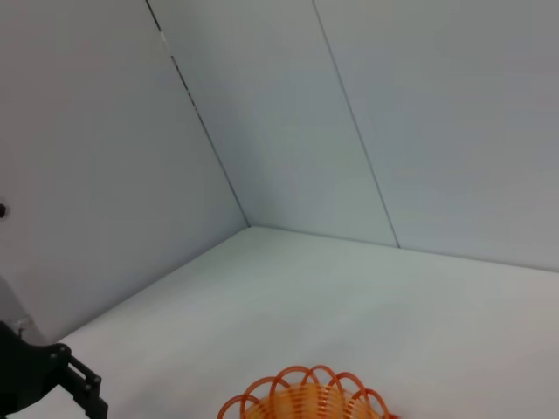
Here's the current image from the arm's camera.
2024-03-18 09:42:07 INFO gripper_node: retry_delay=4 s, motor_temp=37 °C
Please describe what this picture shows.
The picture shows a white surface bordered by pale grey panels, with part of an orange woven basket at the bottom edge and a black mechanical part at the lower left.
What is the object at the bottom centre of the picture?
An orange woven basket
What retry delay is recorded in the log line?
4 s
Which has the larger distance to the camera, point (351, 247) or the basket at (306, 396)?
point (351, 247)
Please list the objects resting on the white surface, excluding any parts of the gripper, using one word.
Basket
